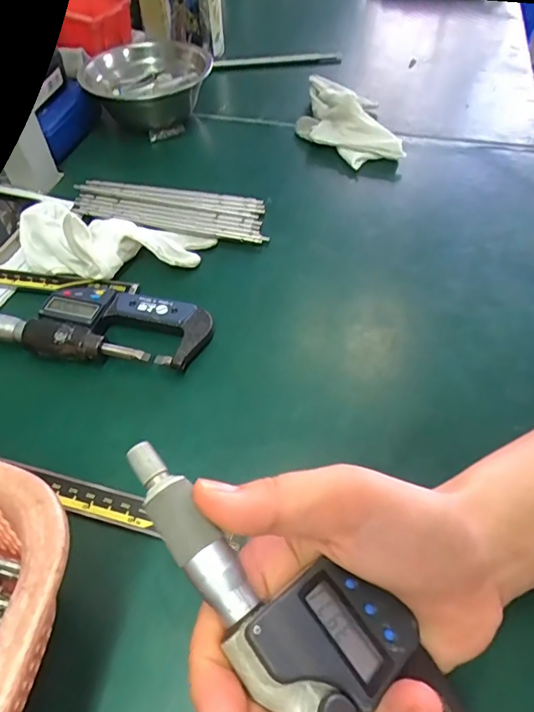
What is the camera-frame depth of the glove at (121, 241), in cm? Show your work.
Edges: (19, 222), (217, 242)
Real span across the line of sight ≈ 14.6 cm
Span in pixels = √((217 - 19)² + (242 - 222)²) = 199 px
Focal length ≈ 480 px
Distance = focal length · real span / span in pixels = 480 · 14.6 / 199 = 35.2 cm
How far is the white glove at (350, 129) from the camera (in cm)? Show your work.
Edges: (309, 95), (404, 153)
Real span across the line of sight ≈ 10.9 cm
Span in pixels = √((404 - 309)² + (153 - 95)²) = 111 px
Distance = focal length · real span / span in pixels = 480 · 10.9 / 111 = 47.1 cm
